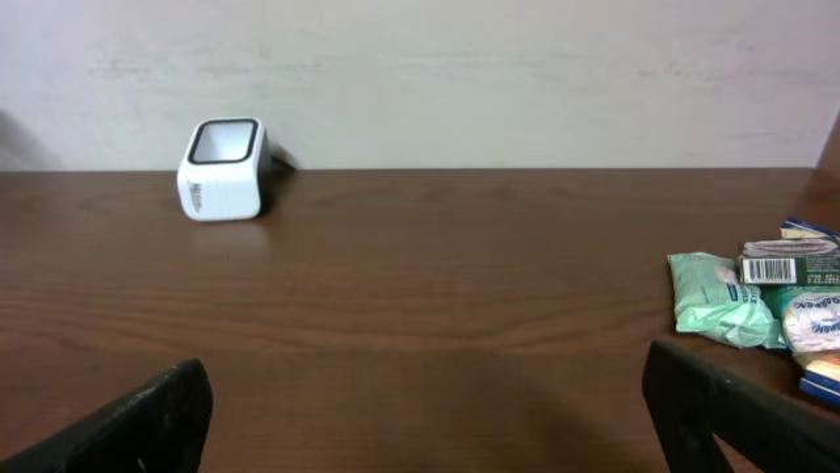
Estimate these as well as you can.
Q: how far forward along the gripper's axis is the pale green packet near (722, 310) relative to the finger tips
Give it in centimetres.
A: About 19.2 centimetres.
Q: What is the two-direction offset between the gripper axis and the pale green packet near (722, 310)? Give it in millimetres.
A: 227 millimetres right, 111 millimetres down.
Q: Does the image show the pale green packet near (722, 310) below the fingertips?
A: No.
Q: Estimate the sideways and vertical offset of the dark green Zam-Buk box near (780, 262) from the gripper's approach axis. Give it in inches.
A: 10.9 inches right, 3.2 inches down.
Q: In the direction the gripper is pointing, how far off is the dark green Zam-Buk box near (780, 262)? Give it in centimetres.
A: About 21.6 centimetres.
